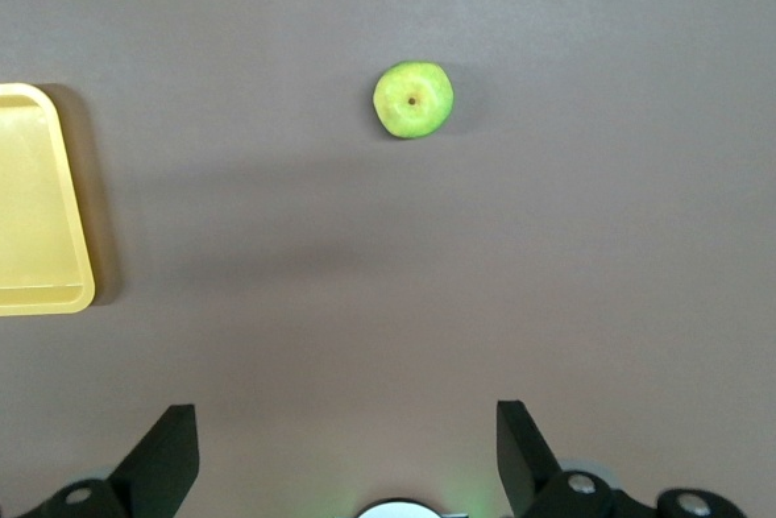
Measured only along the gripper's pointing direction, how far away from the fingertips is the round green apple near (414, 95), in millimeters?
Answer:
342 millimeters
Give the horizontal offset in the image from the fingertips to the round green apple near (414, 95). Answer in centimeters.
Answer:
Right: 4.6 centimeters
